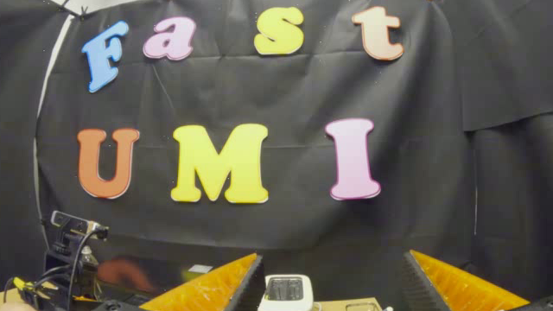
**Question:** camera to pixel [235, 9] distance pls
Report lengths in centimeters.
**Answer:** approximately 106.3 centimeters

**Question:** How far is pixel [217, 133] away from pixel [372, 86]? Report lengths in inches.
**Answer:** approximately 24.5 inches

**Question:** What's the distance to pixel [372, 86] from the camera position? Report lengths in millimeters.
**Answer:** approximately 987 millimeters

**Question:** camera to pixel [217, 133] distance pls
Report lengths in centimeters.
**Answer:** approximately 103.3 centimeters

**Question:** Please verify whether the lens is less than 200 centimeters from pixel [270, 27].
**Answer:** yes

